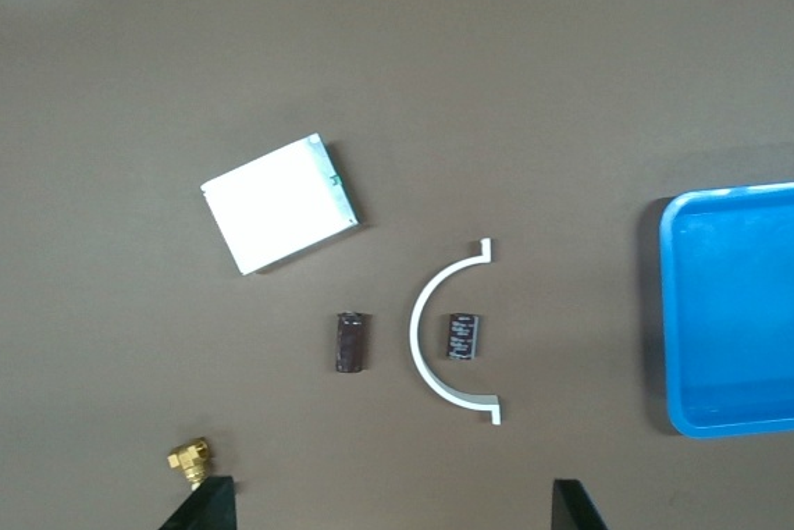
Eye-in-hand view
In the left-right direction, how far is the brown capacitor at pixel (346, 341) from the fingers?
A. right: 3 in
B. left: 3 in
B

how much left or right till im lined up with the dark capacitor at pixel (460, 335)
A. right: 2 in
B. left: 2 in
A

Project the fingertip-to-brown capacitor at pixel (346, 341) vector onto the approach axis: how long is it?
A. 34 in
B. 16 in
B

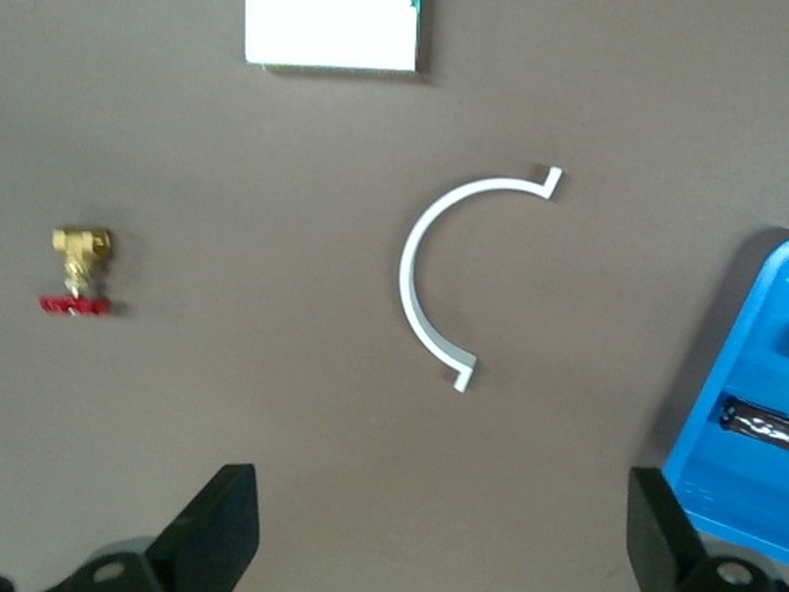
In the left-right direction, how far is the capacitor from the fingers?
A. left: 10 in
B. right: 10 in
B

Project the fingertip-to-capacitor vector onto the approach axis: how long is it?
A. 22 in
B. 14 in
B

